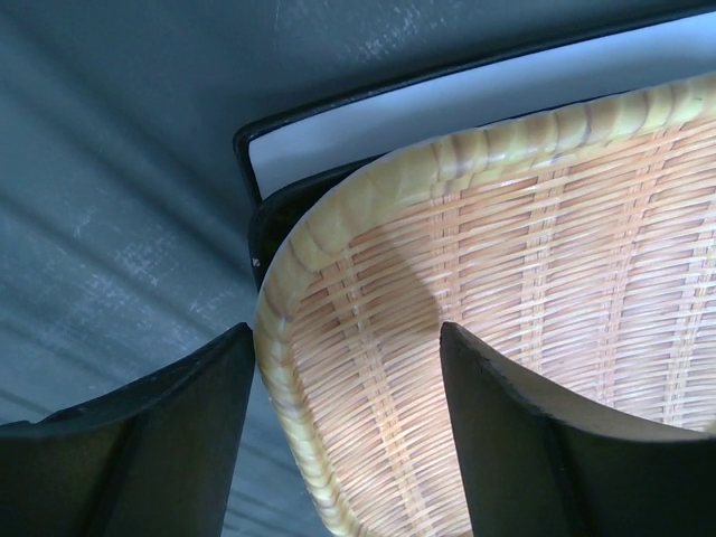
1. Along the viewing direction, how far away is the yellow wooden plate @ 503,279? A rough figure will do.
0.15 m
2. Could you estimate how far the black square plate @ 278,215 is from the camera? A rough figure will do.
0.11 m
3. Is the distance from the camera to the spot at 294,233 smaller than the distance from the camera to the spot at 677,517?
no
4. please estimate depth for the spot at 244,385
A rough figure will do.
0.14 m
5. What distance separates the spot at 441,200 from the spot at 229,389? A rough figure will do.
0.08 m
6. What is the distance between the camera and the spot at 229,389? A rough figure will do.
0.12 m
